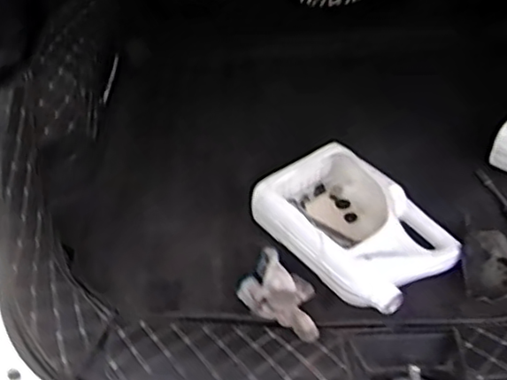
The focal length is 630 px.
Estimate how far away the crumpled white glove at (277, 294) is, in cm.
97.1
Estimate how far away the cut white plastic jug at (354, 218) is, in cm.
106.6
